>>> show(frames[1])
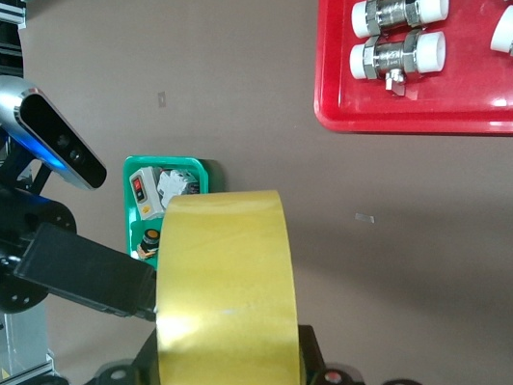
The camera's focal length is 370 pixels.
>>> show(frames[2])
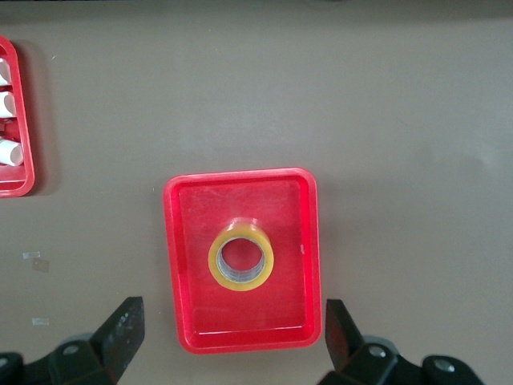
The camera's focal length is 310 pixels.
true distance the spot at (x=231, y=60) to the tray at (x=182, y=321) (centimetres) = 47.2
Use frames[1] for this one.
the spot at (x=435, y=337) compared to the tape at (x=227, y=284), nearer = tape at (x=227, y=284)
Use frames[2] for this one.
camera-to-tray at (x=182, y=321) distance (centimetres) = 56.3
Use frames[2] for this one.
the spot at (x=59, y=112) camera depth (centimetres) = 54.0
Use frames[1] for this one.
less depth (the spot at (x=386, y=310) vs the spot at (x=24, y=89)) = spot at (x=24, y=89)
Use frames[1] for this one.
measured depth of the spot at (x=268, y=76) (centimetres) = 59.6
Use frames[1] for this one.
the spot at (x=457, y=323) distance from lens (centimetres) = 44.9
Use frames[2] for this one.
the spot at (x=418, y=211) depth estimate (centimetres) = 57.2
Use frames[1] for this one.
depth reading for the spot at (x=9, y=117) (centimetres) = 22.4
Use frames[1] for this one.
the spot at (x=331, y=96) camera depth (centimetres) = 51.3
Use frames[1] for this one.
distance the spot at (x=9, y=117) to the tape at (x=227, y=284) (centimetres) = 17.9
